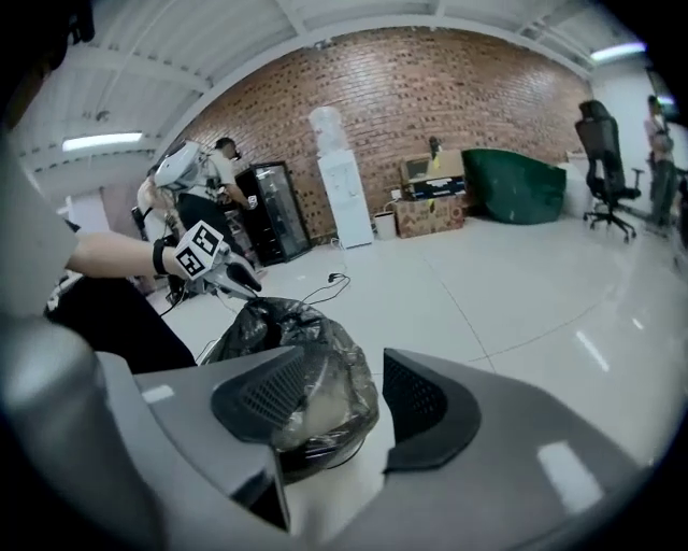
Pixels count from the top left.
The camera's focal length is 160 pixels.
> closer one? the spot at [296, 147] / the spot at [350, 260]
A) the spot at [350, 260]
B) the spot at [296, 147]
A
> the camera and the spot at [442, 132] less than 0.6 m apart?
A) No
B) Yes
A
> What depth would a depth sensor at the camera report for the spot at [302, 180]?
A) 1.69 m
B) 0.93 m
A
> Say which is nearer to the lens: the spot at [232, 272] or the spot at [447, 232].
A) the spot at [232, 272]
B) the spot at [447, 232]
A
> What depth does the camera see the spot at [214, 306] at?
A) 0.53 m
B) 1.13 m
B
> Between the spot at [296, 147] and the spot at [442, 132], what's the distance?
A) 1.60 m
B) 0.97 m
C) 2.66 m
A
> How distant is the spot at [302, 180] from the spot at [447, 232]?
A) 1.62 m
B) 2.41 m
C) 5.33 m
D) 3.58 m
A
